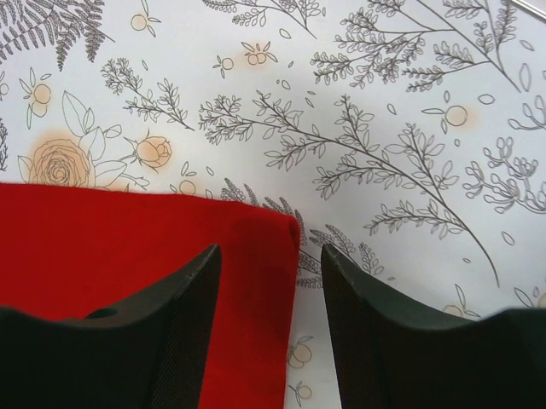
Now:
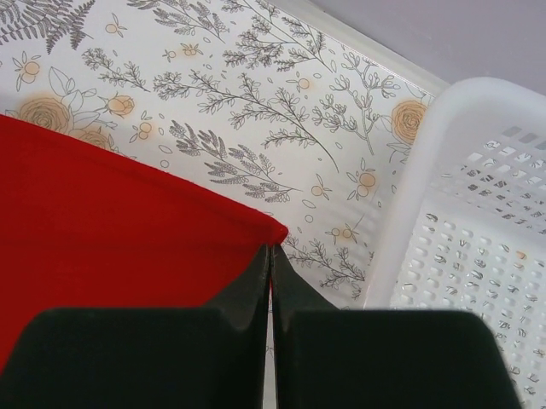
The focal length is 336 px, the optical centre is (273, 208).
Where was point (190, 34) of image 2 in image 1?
[258, 24]
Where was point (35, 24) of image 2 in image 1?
[41, 23]
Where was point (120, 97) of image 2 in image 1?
[153, 139]
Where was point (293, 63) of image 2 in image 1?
[441, 74]
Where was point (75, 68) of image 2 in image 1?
[94, 92]
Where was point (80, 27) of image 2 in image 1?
[97, 24]
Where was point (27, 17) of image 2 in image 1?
[31, 12]
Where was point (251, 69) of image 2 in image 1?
[359, 88]
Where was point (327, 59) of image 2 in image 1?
[513, 62]
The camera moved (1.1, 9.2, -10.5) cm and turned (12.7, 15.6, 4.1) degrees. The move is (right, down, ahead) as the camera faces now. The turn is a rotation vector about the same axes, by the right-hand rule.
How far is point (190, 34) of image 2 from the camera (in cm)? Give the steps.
Match in image 1: (258, 24)
Lens distortion: small
Corrected for the turn = (258, 24) rotated by (-12.7, -15.6, -4.1) degrees = (158, 110)
Disparity in y = 110 - 34 = 76 px
Pixels from centre = 110 - 208 = -98 px
Depth = (focal length * move down - pixels from centre * move ahead) / disparity = (336 * 9.2 - (-98) * (-10.5)) / 76 = (3091.2 - 1029) / 76 = 2062.2 / 76 = 27.1 cm
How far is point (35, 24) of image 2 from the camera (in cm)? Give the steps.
Match in image 1: (41, 23)
Lens distortion: small
Corrected for the turn = (41, 23) rotated by (-12.7, -15.6, -4.1) degrees = (-107, 98)
Disparity in x = -107 - 35 = -142 px
Pixels from centre = -107 - 273 = -380 px
Depth = (focal length * move right - pixels from centre * move ahead) / disparity = (336 * 1.1 - (-380) * (-10.5)) / (-142) = (369.6 - 3990) / (-142) = -3620.4 / (-142) = 25.5 cm
